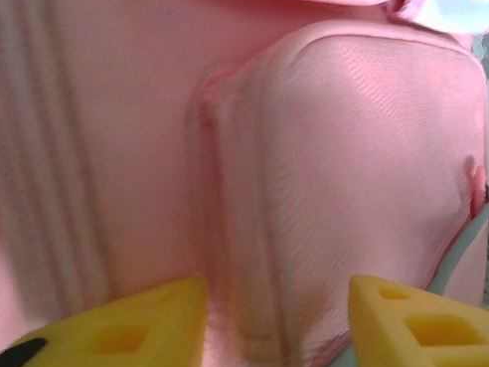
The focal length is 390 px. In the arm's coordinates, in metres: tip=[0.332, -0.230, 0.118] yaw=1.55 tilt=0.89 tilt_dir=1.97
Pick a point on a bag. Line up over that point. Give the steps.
Bag: at (233, 95)
Going straight down, the gripper lands at: (278, 292)
Offset right in the picture ≈ -0.003 m
Offset up in the picture ≈ 0.047 m
Picture right, in the arm's axes = (cos(yaw), sin(yaw)) = (cos(1.55), sin(1.55)) = (0.021, 1.000)
Picture up, in the arm's axes = (-sin(yaw), cos(yaw)) = (-1.000, 0.021)
Move = offset right * picture right + offset up * picture up = -0.003 * (0.021, 1.000) + 0.047 * (-1.000, 0.021) = (-0.047, -0.002) m
New position = tip + move = (0.332, -0.230) + (-0.047, -0.002) = (0.285, -0.232) m
Length of the move = sqrt((-0.047)^2 + (-0.002)^2) = 0.047 m
Lined up already (within 0.02 m)? 0.047 >= 0.02, so no
